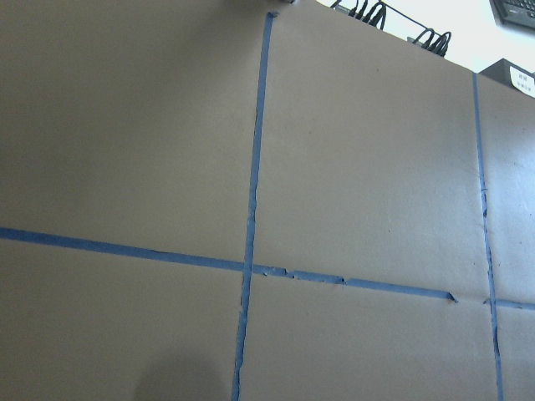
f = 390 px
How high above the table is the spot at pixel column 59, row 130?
around 0.0 cm
